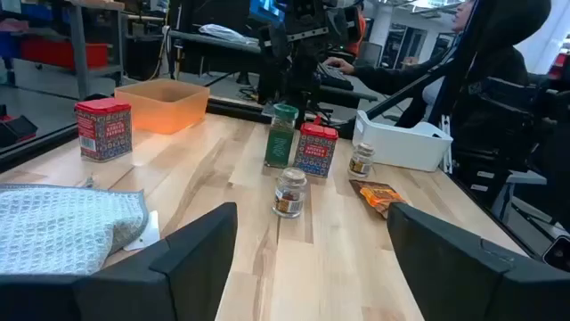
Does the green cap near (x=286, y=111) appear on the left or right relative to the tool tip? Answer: My answer: left.
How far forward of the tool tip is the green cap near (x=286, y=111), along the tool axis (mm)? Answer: About 392 mm along the axis.
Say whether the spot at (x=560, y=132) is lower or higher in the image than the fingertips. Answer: The spot at (x=560, y=132) is higher in the image.
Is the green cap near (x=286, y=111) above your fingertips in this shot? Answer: Yes.
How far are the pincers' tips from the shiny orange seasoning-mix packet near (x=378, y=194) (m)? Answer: Something like 0.393 m.
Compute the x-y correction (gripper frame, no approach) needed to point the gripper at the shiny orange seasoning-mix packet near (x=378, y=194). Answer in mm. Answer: The gripper should go 139 mm right and 155 mm down.
